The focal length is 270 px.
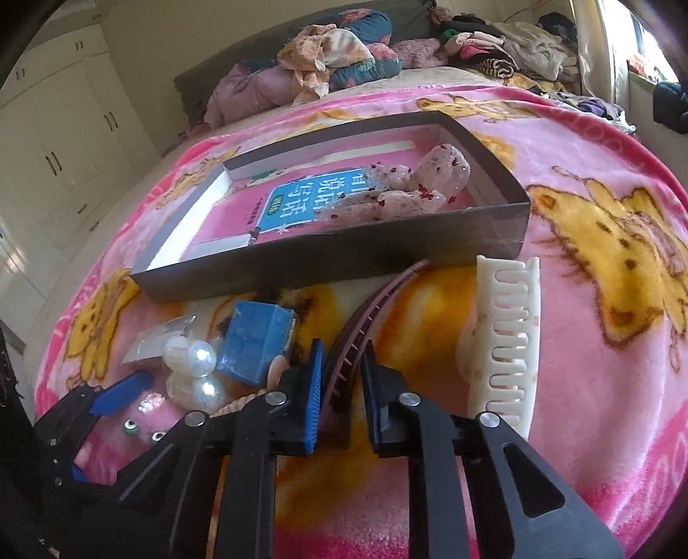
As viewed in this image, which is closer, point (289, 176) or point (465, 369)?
point (465, 369)

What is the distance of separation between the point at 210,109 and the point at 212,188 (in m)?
1.527

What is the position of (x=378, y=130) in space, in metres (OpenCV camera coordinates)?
(0.045, -0.187, 0.284)

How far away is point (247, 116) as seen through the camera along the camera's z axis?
44.00 inches

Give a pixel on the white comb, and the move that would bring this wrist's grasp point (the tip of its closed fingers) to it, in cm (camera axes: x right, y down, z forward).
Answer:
(507, 340), offset (5.8, -1.6, -5.0)

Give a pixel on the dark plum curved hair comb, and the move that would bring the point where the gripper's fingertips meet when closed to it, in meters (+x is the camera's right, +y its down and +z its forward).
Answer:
[365, 318], offset (0.010, -0.020, -0.011)

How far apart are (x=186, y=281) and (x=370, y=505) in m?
0.182

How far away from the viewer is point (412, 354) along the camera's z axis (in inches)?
4.84

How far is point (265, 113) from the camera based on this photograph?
100.9 centimetres

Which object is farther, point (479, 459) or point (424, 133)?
point (424, 133)

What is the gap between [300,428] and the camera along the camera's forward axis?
2.67 inches

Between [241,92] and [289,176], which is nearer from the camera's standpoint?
[289,176]

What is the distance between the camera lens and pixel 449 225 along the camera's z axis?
0.122 m

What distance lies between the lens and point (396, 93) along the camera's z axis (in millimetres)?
526

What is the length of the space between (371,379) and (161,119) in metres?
3.047

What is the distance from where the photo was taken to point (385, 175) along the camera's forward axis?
17.3 centimetres

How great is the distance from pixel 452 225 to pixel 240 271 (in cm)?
12.6

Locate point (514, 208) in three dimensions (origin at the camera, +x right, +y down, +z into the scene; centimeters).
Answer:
(8.8, -3.8, 11.0)

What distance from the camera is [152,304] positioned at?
206mm

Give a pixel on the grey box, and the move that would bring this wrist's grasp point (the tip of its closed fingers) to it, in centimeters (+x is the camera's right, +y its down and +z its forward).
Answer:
(327,262), offset (-0.9, -4.7, 1.9)
